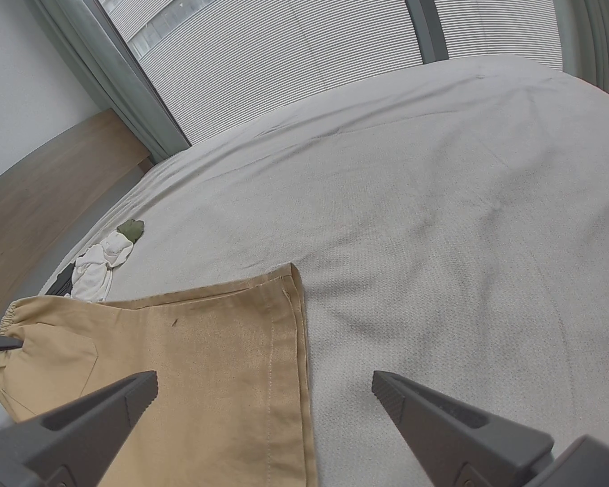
- nearer the camera? point (172, 61) or point (246, 439)
A. point (246, 439) B. point (172, 61)
- A.
- nearer the camera? point (386, 390) or point (296, 279)
A. point (296, 279) B. point (386, 390)
- B.
- nearer the camera? point (146, 143) or point (391, 174)
A. point (146, 143) B. point (391, 174)
- B.
